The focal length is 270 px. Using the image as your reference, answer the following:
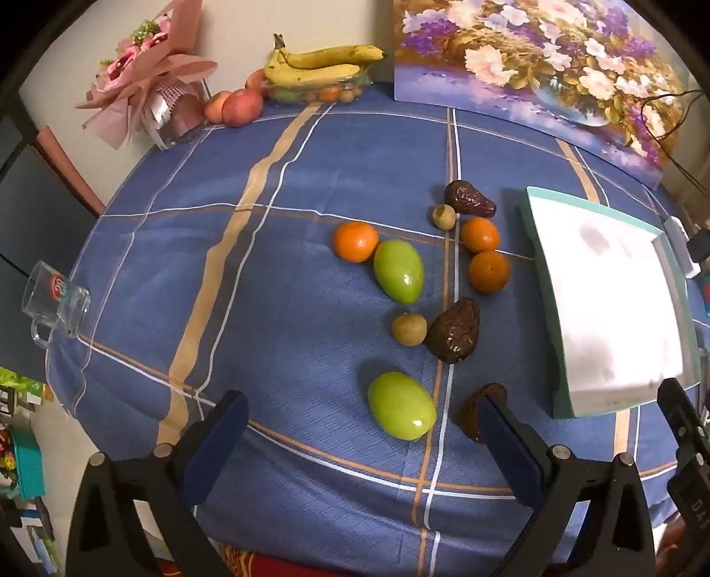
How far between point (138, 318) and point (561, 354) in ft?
1.33

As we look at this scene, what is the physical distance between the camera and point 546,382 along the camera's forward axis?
0.592 ft

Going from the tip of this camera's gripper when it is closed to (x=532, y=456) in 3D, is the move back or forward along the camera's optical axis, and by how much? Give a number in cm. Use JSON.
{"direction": "back", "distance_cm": 7.0}

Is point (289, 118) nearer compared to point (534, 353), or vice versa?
point (534, 353)

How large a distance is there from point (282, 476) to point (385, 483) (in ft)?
0.25

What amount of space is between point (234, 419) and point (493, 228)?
0.758 feet

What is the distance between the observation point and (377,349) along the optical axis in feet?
0.67

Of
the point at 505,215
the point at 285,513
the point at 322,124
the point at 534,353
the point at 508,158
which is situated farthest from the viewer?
the point at 322,124

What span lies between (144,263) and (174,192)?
0.404 ft

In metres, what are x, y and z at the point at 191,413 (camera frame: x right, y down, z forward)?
(-0.145, 0.088, 0.191)

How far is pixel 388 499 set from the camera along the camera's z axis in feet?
0.53

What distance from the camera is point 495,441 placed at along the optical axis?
8.4 cm

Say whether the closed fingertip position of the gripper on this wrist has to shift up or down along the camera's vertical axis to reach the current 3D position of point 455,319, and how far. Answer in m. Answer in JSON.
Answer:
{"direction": "up", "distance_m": 0.029}

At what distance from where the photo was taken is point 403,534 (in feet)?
0.48

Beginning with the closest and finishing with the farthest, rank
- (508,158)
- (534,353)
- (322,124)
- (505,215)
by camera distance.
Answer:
(534,353), (505,215), (508,158), (322,124)

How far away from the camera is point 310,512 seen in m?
0.16

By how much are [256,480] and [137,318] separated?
0.22m

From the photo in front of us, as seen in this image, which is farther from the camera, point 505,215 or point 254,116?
point 254,116

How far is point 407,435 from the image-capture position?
0.16 meters

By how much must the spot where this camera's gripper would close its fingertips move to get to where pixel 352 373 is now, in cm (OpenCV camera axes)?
(-0.5, 1.1, 6.7)

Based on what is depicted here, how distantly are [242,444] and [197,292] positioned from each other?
151 millimetres

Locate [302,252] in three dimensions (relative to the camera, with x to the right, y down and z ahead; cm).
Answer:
(-5.1, -5.3, 24.0)

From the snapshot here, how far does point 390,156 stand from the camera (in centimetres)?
28.0

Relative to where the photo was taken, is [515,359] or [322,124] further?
[322,124]

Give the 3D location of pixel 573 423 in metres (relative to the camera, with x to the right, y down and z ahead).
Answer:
(0.182, 0.095, 0.163)

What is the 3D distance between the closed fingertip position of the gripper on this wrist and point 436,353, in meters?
0.07

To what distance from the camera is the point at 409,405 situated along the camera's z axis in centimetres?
15.8
